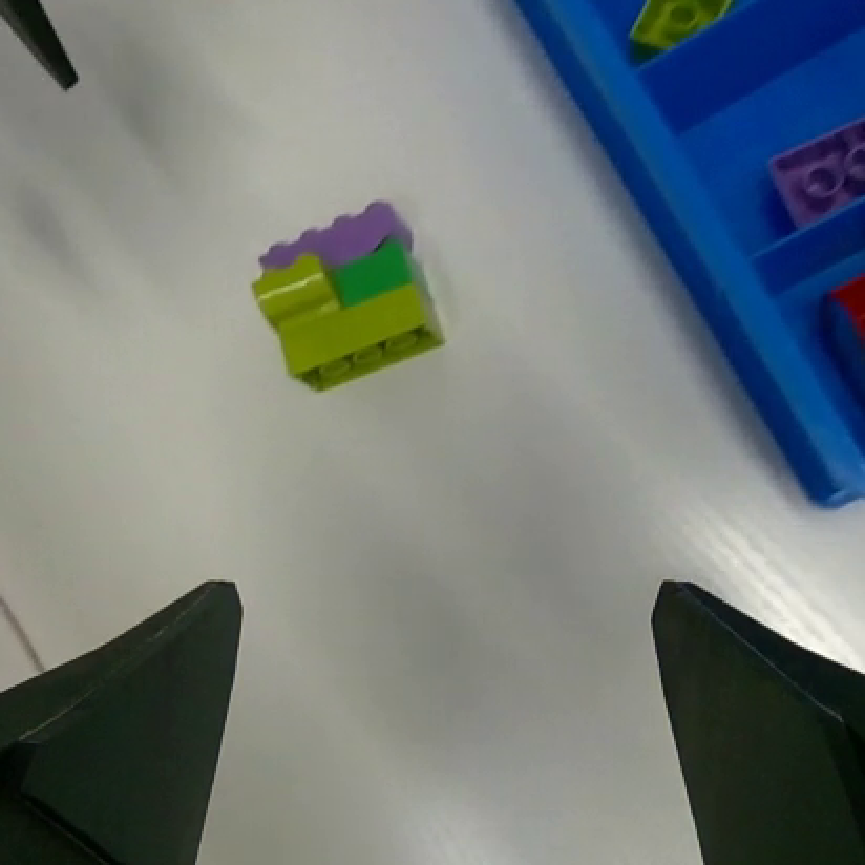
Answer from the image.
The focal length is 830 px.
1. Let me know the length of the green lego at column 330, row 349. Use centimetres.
About 6.6 centimetres
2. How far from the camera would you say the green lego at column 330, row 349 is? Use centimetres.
About 34.6 centimetres
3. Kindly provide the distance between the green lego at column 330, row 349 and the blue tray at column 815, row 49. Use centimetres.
About 23.1 centimetres
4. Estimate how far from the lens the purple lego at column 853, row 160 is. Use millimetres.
About 309 millimetres
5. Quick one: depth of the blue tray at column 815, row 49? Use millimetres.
About 330 millimetres
